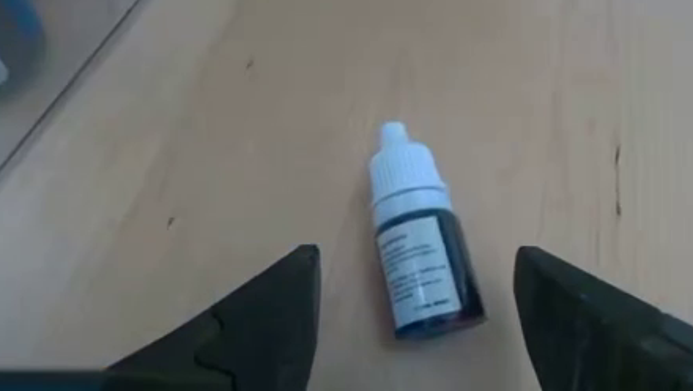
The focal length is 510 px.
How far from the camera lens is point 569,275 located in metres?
0.092

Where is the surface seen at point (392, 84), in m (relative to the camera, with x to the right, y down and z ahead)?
(0.013, -0.030, 0.138)

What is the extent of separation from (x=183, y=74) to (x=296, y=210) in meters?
0.048

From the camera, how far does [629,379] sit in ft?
0.219

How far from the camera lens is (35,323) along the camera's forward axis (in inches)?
3.94

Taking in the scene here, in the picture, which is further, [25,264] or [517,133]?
[517,133]

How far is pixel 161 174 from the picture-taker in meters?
0.120

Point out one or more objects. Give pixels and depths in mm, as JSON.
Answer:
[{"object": "small dark bottle", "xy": [422, 257], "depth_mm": 99}]

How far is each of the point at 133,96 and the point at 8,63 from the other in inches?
1.22

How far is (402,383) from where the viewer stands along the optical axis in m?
0.104

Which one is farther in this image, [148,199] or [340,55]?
[340,55]

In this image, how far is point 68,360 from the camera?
98 mm

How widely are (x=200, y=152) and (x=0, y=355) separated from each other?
5.6cm

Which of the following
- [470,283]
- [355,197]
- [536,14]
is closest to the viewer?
[470,283]

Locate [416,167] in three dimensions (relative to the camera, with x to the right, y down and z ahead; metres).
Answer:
(0.015, -0.006, 0.110)

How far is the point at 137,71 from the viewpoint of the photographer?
0.433 ft

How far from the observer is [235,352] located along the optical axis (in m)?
0.064

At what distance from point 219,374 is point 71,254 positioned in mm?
66
